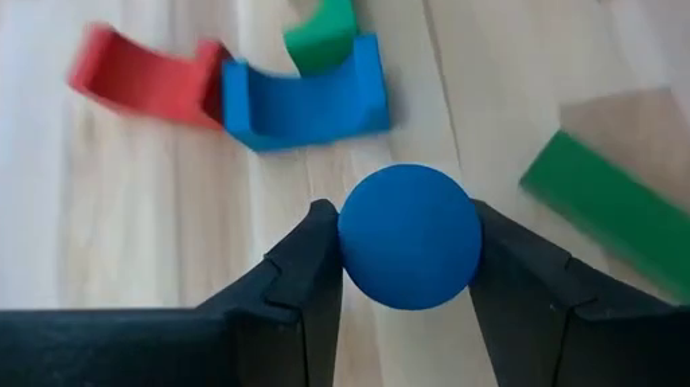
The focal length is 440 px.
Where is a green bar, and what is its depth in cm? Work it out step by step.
Position in the image: (632, 219)
Opposite edges: (618, 257), (659, 195)
Size in pixels = √((659 - 618)² + (257 - 195)²) = 74 px
Physical size ≈ 2.5 cm
Depth = focal length × physical size / size in pixels = 440 × 2.5 / 74 = 14.9 cm
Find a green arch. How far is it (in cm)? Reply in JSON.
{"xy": [334, 7], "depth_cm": 17.0}
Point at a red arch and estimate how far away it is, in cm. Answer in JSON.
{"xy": [147, 78], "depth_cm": 19.3}
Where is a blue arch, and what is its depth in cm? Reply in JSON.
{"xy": [310, 105], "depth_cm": 18.0}
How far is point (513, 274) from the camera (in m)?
0.075
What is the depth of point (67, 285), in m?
0.182
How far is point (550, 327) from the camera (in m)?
0.064
